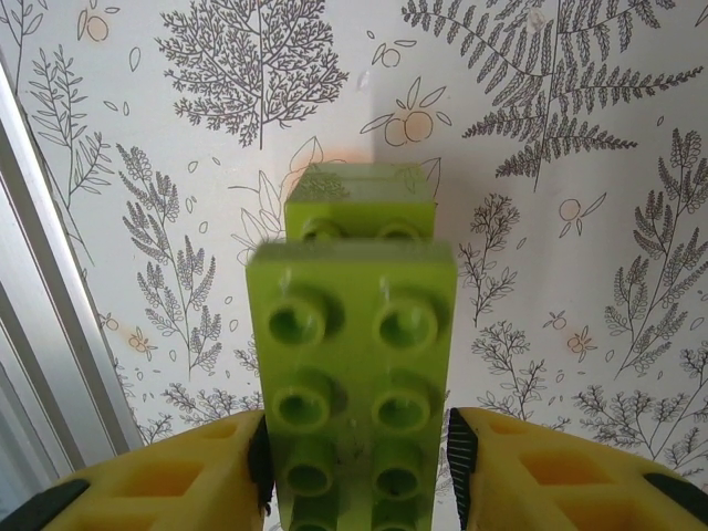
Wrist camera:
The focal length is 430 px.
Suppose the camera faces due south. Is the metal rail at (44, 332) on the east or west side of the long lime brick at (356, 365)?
east

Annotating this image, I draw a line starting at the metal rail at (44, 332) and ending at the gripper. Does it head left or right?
right

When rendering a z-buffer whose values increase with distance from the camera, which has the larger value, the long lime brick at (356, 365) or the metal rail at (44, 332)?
the metal rail

